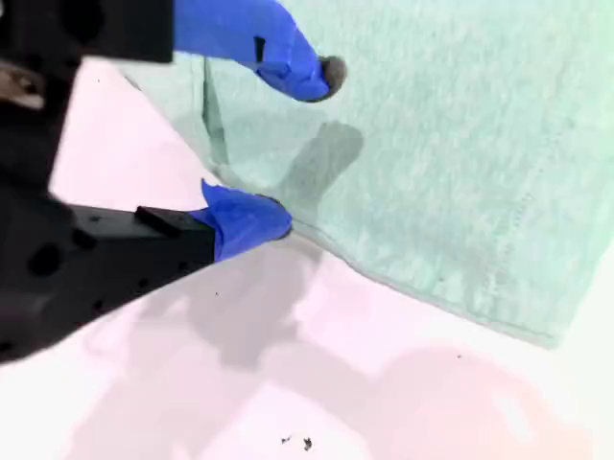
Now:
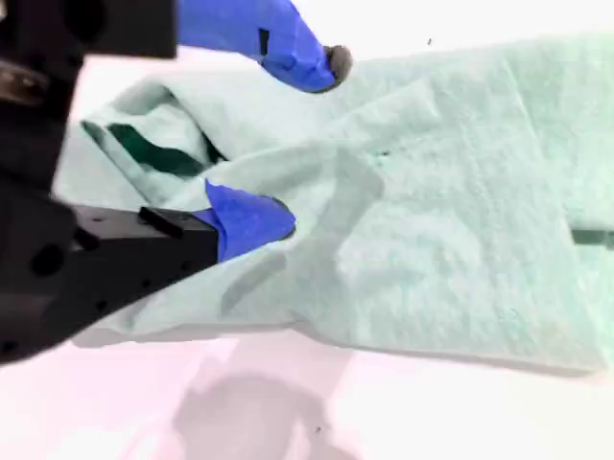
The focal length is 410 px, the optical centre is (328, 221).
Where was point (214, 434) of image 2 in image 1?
[227, 282]
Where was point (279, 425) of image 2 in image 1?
[293, 287]
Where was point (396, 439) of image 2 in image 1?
[409, 323]
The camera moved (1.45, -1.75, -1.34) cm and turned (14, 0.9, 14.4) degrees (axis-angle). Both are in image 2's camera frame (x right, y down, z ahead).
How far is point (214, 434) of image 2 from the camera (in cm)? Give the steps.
In image 1: (227, 282)
Lens distortion: too large to triangulate
Estimated depth ≈ 16.7 cm
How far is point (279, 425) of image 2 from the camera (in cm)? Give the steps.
In image 1: (293, 287)
Lens distortion: too large to triangulate
Estimated depth ≈ 15.6 cm
